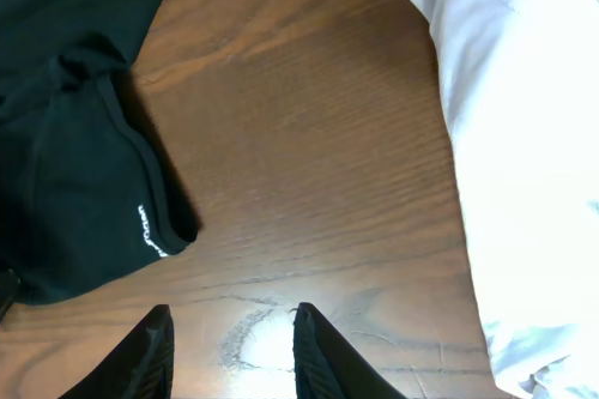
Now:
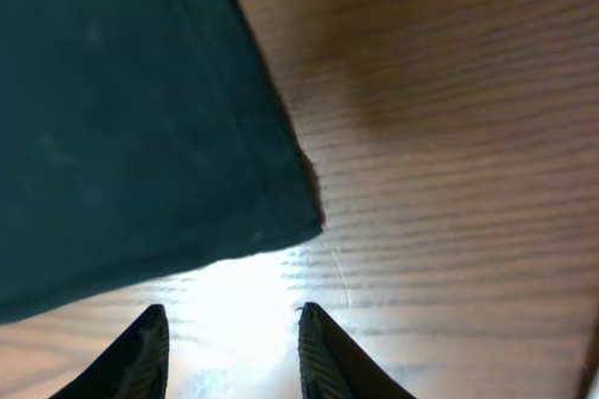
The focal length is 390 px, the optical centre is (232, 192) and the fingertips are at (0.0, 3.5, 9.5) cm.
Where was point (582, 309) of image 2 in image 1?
[454, 229]
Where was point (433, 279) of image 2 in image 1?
[368, 224]
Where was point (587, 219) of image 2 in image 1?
[434, 173]
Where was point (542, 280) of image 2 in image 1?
[424, 214]
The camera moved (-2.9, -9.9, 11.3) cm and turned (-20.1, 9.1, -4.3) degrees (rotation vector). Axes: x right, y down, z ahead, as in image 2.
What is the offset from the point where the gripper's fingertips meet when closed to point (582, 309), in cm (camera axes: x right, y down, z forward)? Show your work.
In image 1: (454, 229)
Lens distortion: small
Corrected for the turn = (454, 229) rotated by (20.1, -9.1, 4.3) degrees = (383, 106)
Parallax in y = 106 - 309 = -203 px
Pixels from centre = 106 - 192 = -86 px
Depth = (focal length * move down - pixels from centre * move ahead) / parallax = (390 * (-9.9) - (-86) * 11.3) / (-203) = (-3861 - (-971.8)) / (-203) = -2889.2 / (-203) = 14.2 cm
Right of the camera ~ 12.9 cm
Down from the camera ~ 4.3 cm
Offset = (right, down, depth) - fingertips = (12.9, 4.3, 14.2) - (0.0, 3.5, 9.5) = (12.9, 0.8, 4.7) cm
If I closed now, would that point be between the fingertips? no
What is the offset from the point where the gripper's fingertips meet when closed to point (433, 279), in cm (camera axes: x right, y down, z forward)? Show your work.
In image 1: (368, 224)
Lens distortion: small
Corrected for the turn = (368, 224) rotated by (20.1, -9.1, 4.3) degrees = (306, 94)
Parallax in y = 94 - 279 = -185 px
Pixels from centre = 94 - 192 = -98 px
Depth = (focal length * move down - pixels from centre * move ahead) / parallax = (390 * (-9.9) - (-98) * 11.3) / (-185) = (-3861 - (-1107.4)) / (-185) = -2753.6 / (-185) = 14.9 cm
Right of the camera = (x - centre x) * depth / focal length = (433 - 232) * 14.9 / 390 = 7.7 cm
Down from the camera = (y - centre y) * depth / focal length = (279 - 192) * 14.9 / 390 = 3.3 cm
Offset = (right, down, depth) - fingertips = (7.7, 3.3, 14.9) - (0.0, 3.5, 9.5) = (7.7, -0.2, 5.4) cm
If I closed now, would that point be between the fingertips? no
